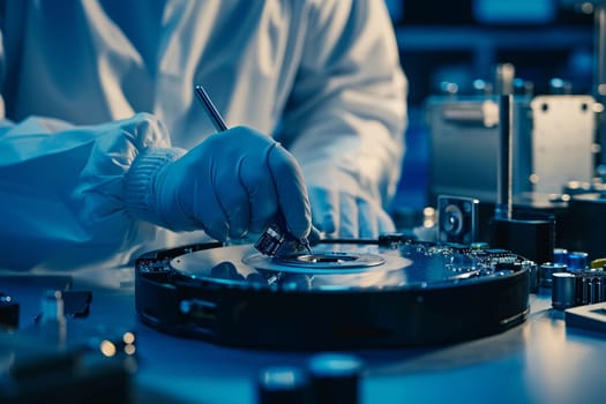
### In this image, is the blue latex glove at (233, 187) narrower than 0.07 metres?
no

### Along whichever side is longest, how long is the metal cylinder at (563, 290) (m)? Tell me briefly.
It measures roughly 0.024 metres.

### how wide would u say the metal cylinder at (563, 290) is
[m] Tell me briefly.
Approximately 0.015 metres.

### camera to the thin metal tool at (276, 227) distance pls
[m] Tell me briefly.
Roughly 0.916 metres from the viewpoint.

